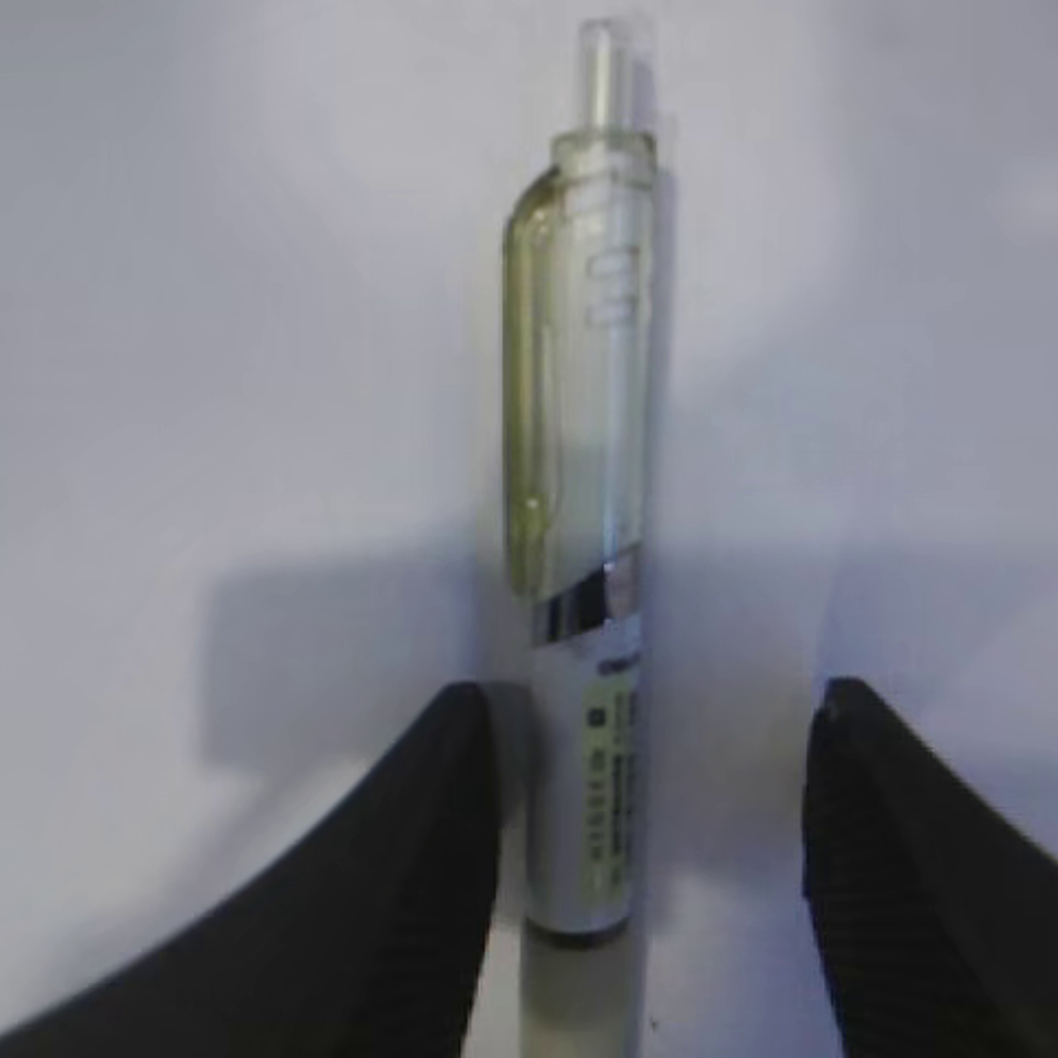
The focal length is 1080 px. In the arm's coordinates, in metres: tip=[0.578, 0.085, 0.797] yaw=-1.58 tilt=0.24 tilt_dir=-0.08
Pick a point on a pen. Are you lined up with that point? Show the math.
Pen: at (583, 554)
Spot straight below the gripper: (645, 714)
Offset right in the picture ≈ -0.007 m
Offset up in the picture ≈ 0.020 m
Picture right, in the arm's axes = (cos(yaw), sin(yaw)) = (cos(-1.58), sin(-1.58)) = (-0.009, -1.000)
Picture up, in the arm's axes = (-sin(yaw), cos(yaw)) = (1.000, -0.009)
Move = offset right · picture right + offset up · picture up = -0.007 · (-0.009, -1.000) + 0.020 · (1.000, -0.009) = (0.020, 0.007) m
New position = tip + move = (0.578, 0.085) + (0.020, 0.007) = (0.598, 0.092) m
Distance to move = √(0.020² + 0.007²) = 0.021 m
Lined up (within 0.02 m)? 0.021 ≥ 0.02, so no
